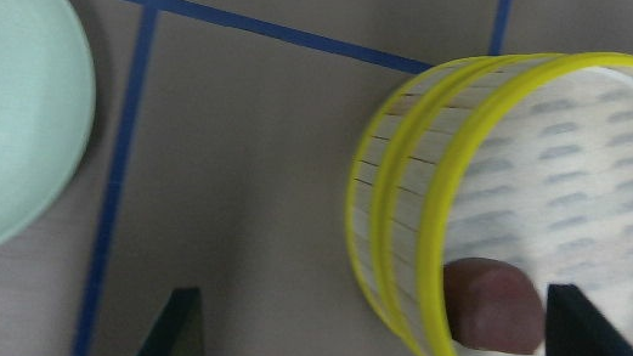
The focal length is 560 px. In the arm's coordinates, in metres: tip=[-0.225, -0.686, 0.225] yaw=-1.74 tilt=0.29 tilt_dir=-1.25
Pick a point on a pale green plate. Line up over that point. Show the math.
Pale green plate: pixel (13, 66)
Going straight down, the gripper lands at: (260, 193)
Gap right in the picture ≈ -0.148 m
Gap up in the picture ≈ 0.084 m
Picture right, in the arm's axes = (cos(yaw), sin(yaw)) = (cos(-1.74), sin(-1.74)) = (-0.168, -0.986)
Picture up, in the arm's axes = (-sin(yaw), cos(yaw)) = (0.986, -0.168)
Move = gap right × picture right + gap up × picture up = -0.148 × (-0.168, -0.986) + 0.084 × (0.986, -0.168) = (0.108, 0.132) m
New position = tip + move = (-0.225, -0.686) + (0.108, 0.132) = (-0.117, -0.554) m
Length of the move = √(0.108² + 0.132²) = 0.171 m
Lined up before moving (within 0.02 m)? 0.171 ≥ 0.02, so no
